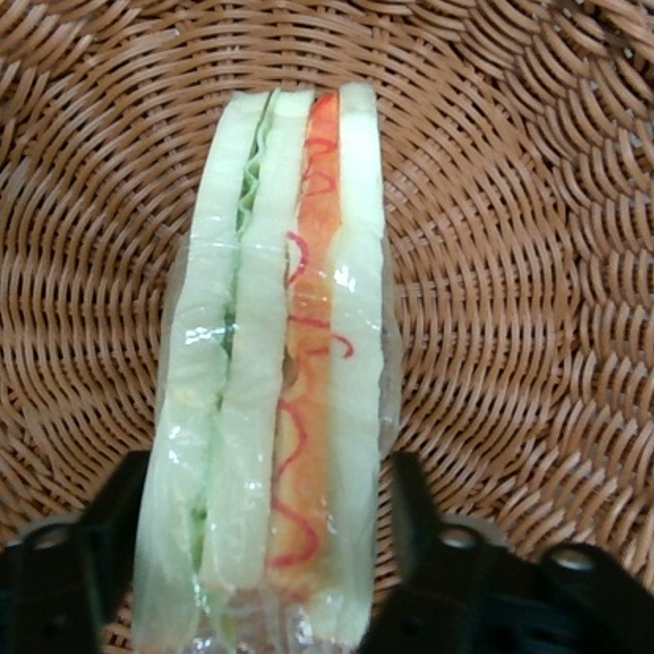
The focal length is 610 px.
As pictured, are the gripper fingers to the right or the left of the rough reddish-brown woven wicker basket at 572,210?
left
In the picture, would the rough reddish-brown woven wicker basket at 572,210 be moved right or left to get to the sandwich at 278,386?
left
Camera-relative depth: does the rough reddish-brown woven wicker basket at 572,210 move closer or farther to get to the sandwich at 278,386?
closer
